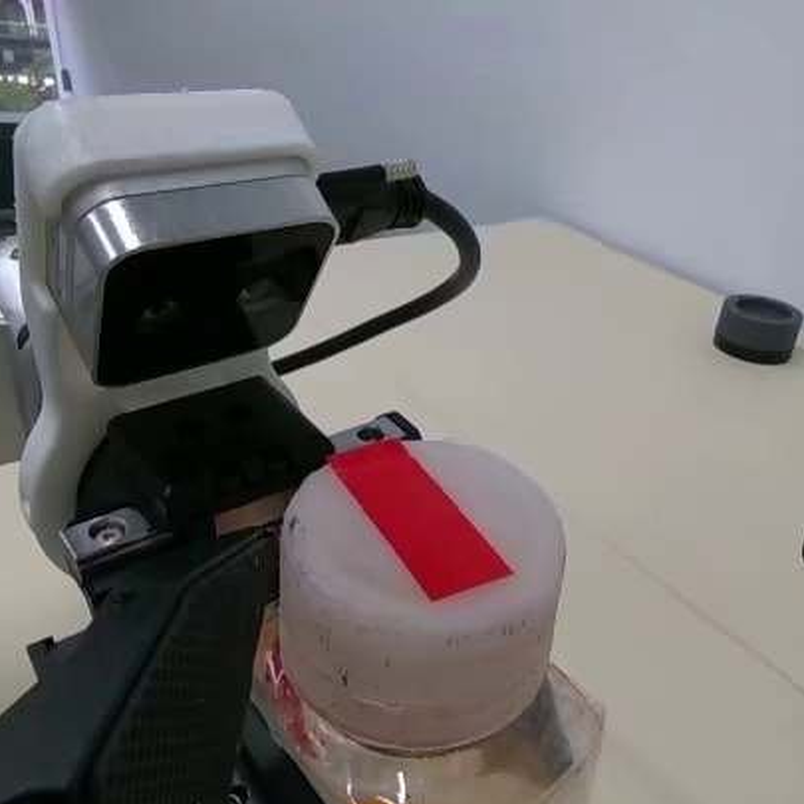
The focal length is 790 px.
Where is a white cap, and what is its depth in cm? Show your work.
Position in the image: (409, 673)
Edge pixels: (281, 585), (556, 606)
Apparent size = √((556 - 281)² + (606 - 585)²) = 276 px
Real size ≈ 3.8 cm
Distance from the camera = focal length · real size / apparent size = 790 · 3.8 / 276 = 10.9 cm
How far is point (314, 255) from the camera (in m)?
0.142
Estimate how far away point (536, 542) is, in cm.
11.3
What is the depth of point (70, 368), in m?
0.150
